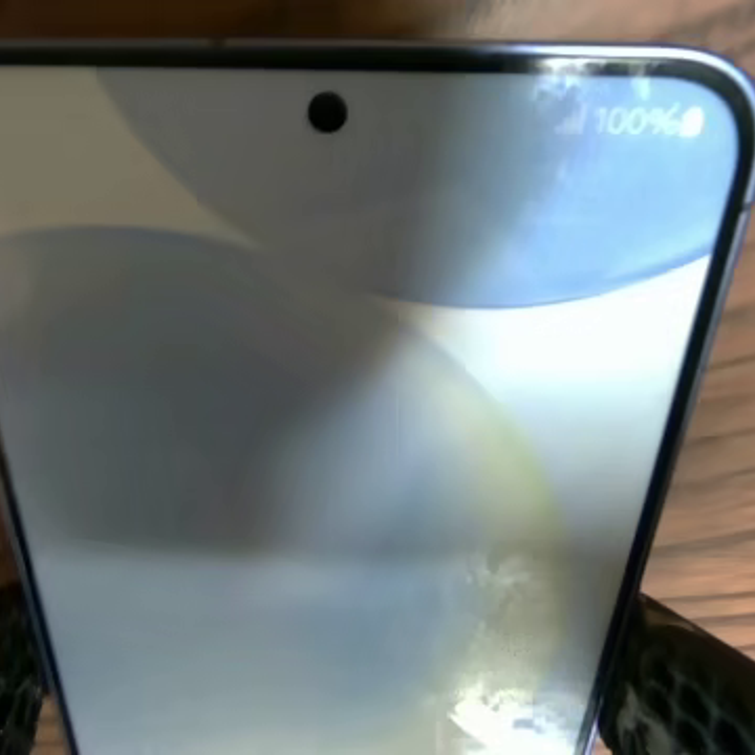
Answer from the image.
Vertically, in the tool's frame, how far is it from the tool tip's line to the phone located at x=338, y=265?
[a] down 2.1 inches
[b] up 2.1 inches
Answer: b
What's the camera's distance to the phone located at x=338, y=265?
[a] 1.4 inches
[b] 2.6 inches
Answer: b
